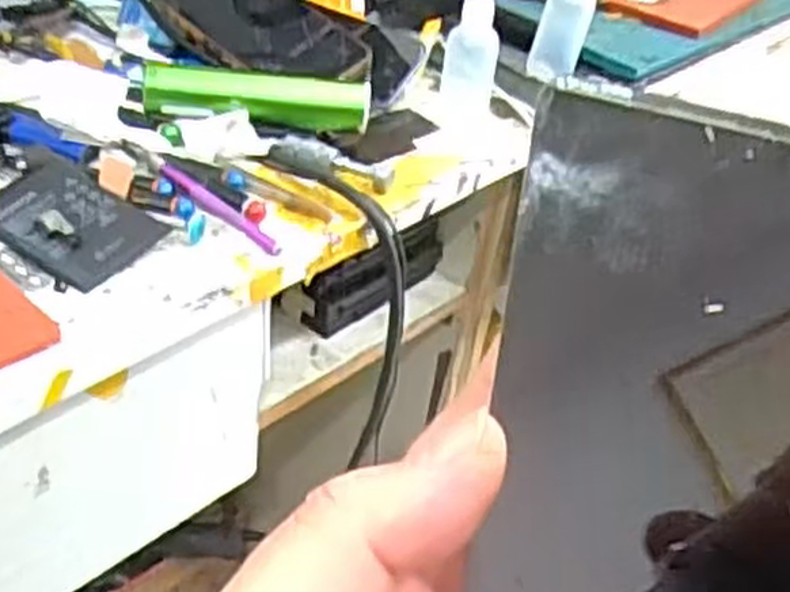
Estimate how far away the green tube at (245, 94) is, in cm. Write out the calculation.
Edge pixels: (140, 88), (369, 110)
Actual size ≈ 14.9 cm
Apparent size = √((369 - 140)² + (110 - 88)²) = 230 px
Focal length ≈ 1020 px
Distance from the camera = focal length · actual size / apparent size = 1020 · 14.9 / 230 = 66.1 cm
